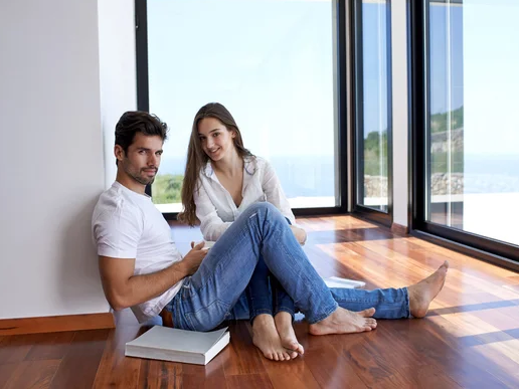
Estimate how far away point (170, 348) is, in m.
1.777
